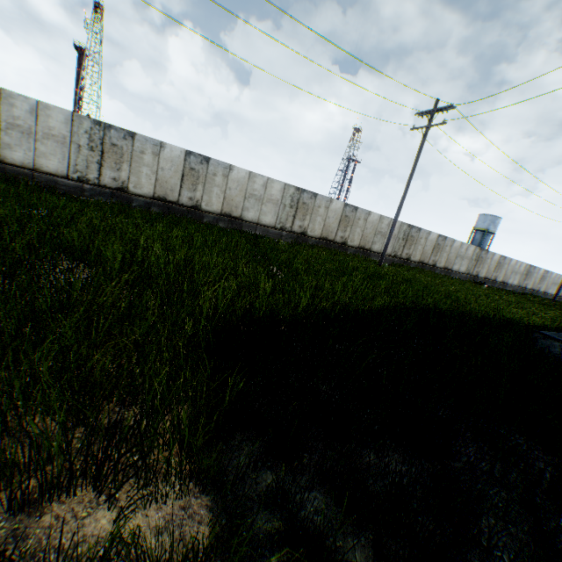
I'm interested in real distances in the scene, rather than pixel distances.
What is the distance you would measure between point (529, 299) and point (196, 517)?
33122 millimetres

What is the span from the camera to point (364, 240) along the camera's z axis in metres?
22.0

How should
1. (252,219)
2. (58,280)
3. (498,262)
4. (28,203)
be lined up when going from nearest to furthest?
1. (58,280)
2. (28,203)
3. (252,219)
4. (498,262)

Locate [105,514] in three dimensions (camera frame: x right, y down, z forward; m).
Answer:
(-0.96, 1.28, 1.55)

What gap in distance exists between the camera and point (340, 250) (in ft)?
64.3

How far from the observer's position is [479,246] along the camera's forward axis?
2304 inches

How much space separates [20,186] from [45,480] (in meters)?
12.8

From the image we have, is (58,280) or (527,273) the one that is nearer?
(58,280)

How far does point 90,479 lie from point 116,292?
210 cm

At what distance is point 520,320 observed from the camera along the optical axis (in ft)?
32.7

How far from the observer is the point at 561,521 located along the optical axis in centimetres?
232

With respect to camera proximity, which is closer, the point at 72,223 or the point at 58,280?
the point at 58,280

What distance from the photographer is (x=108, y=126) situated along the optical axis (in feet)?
43.5

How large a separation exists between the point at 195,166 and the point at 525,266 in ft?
127

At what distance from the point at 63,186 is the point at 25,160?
62.9 inches

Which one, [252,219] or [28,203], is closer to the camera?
[28,203]

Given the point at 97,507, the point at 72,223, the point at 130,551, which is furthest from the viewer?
the point at 72,223

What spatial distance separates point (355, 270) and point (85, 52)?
85577 millimetres

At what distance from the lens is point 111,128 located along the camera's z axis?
13336 millimetres

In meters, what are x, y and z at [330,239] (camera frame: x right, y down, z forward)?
(3.63, -3.05, 20.58)

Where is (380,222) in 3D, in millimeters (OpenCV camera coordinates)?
(7825, -4585, 22062)

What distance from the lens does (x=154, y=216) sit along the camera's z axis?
12391 millimetres

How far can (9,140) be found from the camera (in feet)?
39.5
